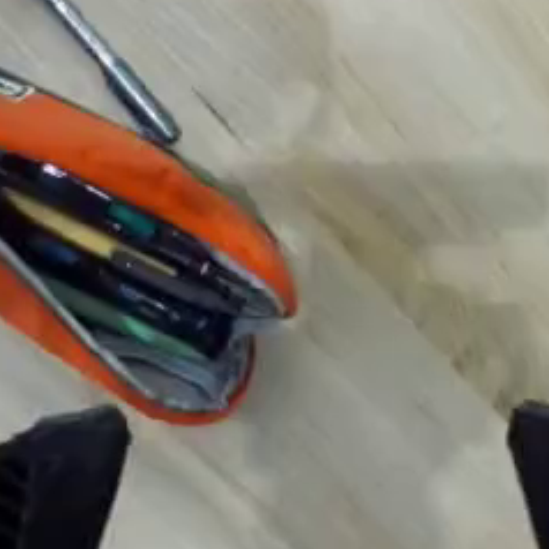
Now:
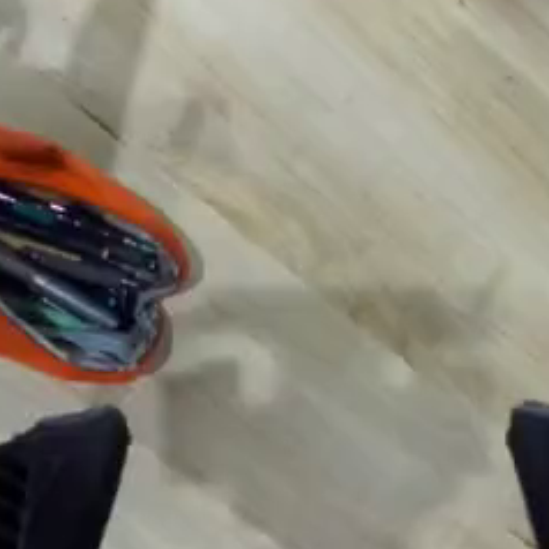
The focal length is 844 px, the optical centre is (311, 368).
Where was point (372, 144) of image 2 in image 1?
[514, 178]
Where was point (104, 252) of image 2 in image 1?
[203, 267]
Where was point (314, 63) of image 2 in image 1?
[467, 77]
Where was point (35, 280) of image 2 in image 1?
[123, 288]
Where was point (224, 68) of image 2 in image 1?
[365, 69]
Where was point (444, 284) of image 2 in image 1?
out of view
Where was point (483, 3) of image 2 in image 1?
out of view
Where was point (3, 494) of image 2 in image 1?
on the gripper
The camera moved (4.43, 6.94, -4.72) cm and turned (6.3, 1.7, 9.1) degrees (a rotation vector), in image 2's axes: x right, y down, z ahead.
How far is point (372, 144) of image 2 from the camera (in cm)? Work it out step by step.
In image 1: (514, 178)
Lens distortion: small
Corrected for the turn = (514, 178) rotated by (-6.3, -1.7, -9.1) degrees = (460, 247)
Parallax in y = 247 − 144 = 103 px
Pixels from centre = 247 − 368 = -121 px
Depth = (focal length × move down − pixels from centre × move ahead) ÷ parallax = (844 × 6.94 − (-121) × (-4.72)) ÷ 103 = (5857.36 − 571.12) ÷ 103 = 5286.24 ÷ 103 = 51.3 cm
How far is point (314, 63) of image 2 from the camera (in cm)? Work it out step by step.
In image 1: (467, 77)
Lens distortion: small
Corrected for the turn = (467, 77) rotated by (-6.3, -1.7, -9.1) degrees = (398, 160)
Parallax in y = 160 − 63 = 97 px
Pixels from centre = 160 − 368 = -208 px
Depth = (focal length × move down − pixels from centre × move ahead) ÷ parallax = (844 × 6.94 − (-208) × (-4.72)) ÷ 97 = (5857.36 − 981.76) ÷ 97 = 4875.6 ÷ 97 = 50.3 cm
